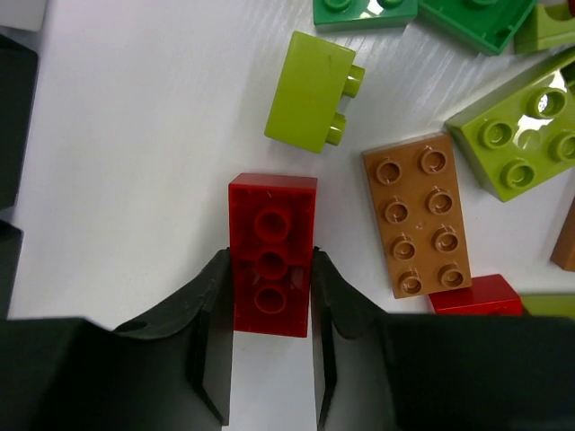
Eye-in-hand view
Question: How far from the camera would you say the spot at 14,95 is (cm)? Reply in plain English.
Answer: In this image, the depth of the spot at 14,95 is roughly 14.0 cm.

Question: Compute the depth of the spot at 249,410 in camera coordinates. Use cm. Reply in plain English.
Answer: The spot at 249,410 sits 19.3 cm from the camera.

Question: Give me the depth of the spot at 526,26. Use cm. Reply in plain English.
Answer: The distance from the camera to the spot at 526,26 is 11.0 cm.

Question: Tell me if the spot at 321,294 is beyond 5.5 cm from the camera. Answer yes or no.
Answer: yes

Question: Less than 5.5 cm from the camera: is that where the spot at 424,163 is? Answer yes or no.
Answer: no

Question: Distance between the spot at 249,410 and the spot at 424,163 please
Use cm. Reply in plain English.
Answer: distance from the spot at 249,410 to the spot at 424,163 is roughly 16.0 cm

